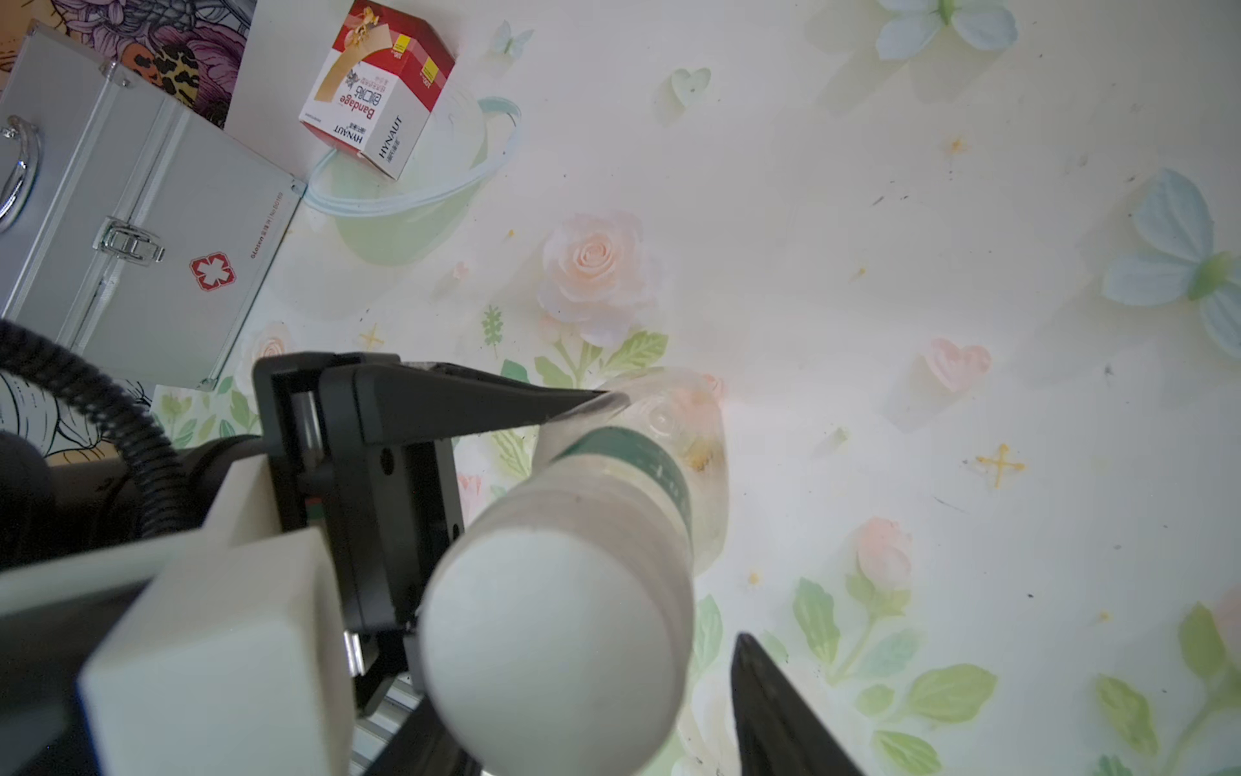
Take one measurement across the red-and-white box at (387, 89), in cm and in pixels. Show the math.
Real size ~ 11.3 cm
Edges: (326, 59), (431, 110)
Apparent size = sqrt((431 - 326)**2 + (110 - 59)**2) = 117 px
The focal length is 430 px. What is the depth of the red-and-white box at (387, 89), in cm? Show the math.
Depth = focal length * real size / apparent size = 430 * 11.3 / 117 = 41.5 cm
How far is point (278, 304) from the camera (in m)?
0.487
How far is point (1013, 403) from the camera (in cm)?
28.6
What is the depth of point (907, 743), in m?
0.281
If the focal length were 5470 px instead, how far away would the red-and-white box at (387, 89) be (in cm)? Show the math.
Depth = focal length * real size / apparent size = 5470 * 11.3 / 117 = 528.3 cm
